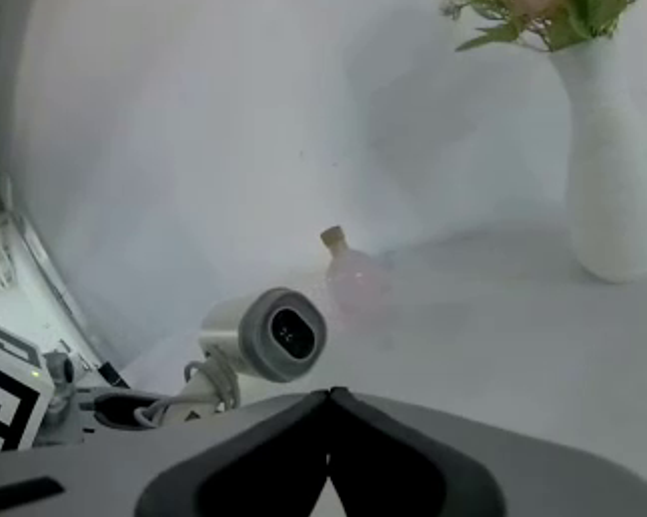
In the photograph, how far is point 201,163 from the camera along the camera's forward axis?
62.1cm

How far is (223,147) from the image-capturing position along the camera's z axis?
57.1 cm

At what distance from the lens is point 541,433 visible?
0.152 meters

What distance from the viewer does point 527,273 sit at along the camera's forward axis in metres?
0.288

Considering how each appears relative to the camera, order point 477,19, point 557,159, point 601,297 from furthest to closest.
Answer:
point 557,159 > point 477,19 > point 601,297

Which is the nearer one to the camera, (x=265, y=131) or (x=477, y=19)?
(x=477, y=19)

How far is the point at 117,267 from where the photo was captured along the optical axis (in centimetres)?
116.4

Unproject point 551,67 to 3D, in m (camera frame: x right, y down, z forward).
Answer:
(0.276, -0.229, 0.272)

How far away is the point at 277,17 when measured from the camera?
1.284ft

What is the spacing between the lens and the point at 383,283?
1.331 feet

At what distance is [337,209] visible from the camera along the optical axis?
52.0cm

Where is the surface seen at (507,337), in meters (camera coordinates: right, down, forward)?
(0.159, 0.070, 0.234)

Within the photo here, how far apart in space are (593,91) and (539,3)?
0.075 meters

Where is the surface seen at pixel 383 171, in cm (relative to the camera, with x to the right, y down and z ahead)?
(9.2, -13.4, 44.7)

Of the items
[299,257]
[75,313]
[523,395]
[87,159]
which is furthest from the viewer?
[75,313]

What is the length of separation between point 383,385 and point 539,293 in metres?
0.175

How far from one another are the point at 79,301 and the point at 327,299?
244.1cm

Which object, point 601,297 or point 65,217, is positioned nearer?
point 601,297

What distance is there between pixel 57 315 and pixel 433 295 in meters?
4.020

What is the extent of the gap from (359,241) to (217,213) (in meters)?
0.349

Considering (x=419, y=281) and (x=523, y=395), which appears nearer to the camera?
(x=523, y=395)

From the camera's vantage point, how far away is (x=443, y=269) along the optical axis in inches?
15.03

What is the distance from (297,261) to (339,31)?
0.427 metres
